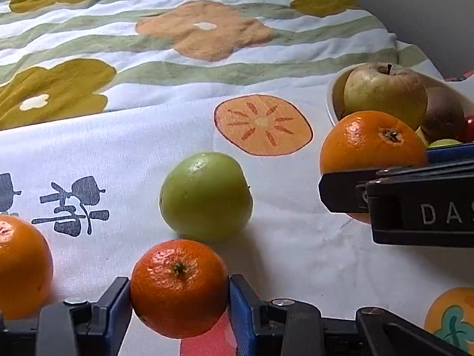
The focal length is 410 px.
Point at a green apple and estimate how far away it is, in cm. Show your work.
Position in the image: (207, 202)
Opposite edges: (188, 156), (220, 240)
Size in the image = sqrt((220 - 188)^2 + (240 - 156)^2) = 90 px
True size: about 5.2 cm
Distance from the camera = focal length * true size / size in the image = 410 * 5.2 / 90 = 23.7 cm
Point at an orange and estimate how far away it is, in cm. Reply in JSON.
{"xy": [0, 264], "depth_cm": 18.8}
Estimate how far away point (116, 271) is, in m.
0.238
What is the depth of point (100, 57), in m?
0.727
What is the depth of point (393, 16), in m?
1.014
